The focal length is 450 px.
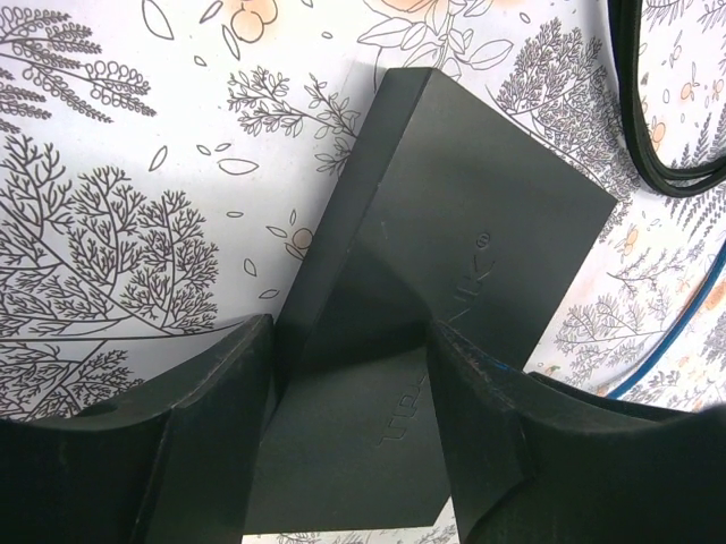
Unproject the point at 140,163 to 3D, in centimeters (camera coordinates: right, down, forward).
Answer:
(-5.5, -2.9, 11.3)

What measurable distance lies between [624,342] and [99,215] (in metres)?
0.334

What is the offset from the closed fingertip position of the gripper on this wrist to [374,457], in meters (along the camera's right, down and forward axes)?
(0.009, 0.050, 0.017)

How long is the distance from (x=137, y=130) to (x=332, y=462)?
0.122m

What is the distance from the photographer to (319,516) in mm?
165

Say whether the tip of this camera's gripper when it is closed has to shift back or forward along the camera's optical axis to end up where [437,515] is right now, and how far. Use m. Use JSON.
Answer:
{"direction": "forward", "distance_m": 0.053}

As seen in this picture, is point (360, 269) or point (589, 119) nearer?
point (360, 269)

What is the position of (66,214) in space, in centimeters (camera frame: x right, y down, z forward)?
(-7.1, -1.5, 10.9)

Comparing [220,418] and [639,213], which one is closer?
[220,418]

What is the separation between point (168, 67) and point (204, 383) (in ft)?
0.250

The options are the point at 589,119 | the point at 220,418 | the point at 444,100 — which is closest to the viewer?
the point at 220,418

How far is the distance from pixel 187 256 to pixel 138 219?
0.017 metres

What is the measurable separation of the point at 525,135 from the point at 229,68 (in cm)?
9.0

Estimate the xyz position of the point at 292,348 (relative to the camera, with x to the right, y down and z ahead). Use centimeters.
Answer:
(-1.9, 2.2, 13.8)

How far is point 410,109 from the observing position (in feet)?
0.396

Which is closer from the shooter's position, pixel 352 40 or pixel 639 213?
pixel 352 40

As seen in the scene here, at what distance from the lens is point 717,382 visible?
1.616ft

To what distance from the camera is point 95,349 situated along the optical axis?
12.6 centimetres

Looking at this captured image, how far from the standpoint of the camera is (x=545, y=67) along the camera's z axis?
170 mm

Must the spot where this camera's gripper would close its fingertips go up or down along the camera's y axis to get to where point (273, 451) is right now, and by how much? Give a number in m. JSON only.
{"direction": "down", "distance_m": 0.038}

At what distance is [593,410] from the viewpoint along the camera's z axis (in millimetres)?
76

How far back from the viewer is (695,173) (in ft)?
0.838

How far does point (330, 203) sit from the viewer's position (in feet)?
0.471

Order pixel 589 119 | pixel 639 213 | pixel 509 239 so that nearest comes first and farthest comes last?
1. pixel 509 239
2. pixel 589 119
3. pixel 639 213

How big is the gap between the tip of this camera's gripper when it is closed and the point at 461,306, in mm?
40

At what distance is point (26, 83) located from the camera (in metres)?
0.095

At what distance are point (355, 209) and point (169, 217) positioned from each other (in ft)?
0.170
